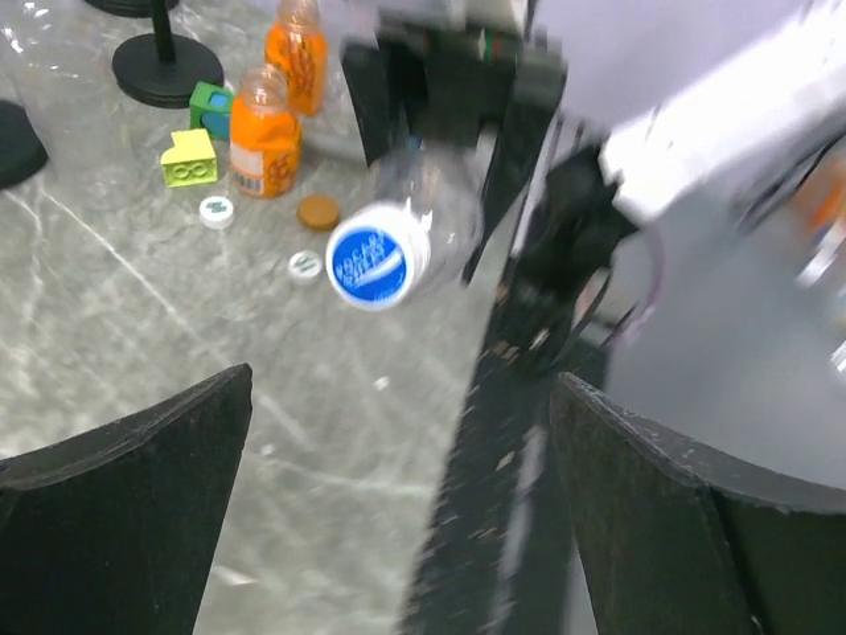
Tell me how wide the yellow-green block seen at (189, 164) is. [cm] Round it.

5 cm.

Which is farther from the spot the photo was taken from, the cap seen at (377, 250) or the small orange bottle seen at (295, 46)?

The small orange bottle.

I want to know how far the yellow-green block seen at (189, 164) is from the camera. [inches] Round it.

19 in.

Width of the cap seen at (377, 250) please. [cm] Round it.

4 cm.

